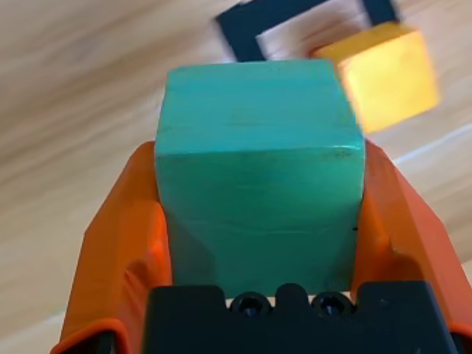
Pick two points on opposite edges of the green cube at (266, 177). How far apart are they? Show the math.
Actual span ~ 4.6 cm
Edge pixels: (157, 181), (366, 174)
Span in the image = sqrt((366 - 157)**2 + (181 - 174)**2) = 209 px
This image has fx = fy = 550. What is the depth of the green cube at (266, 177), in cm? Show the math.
Depth = focal length * actual span / span in the image = 550 * 4.6 / 209 = 12.1 cm
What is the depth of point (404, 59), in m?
0.251
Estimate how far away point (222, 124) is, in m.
0.125
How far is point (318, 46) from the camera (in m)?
0.326
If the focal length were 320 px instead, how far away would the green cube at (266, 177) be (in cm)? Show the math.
Depth = focal length * actual span / span in the image = 320 * 4.6 / 209 = 7.0 cm
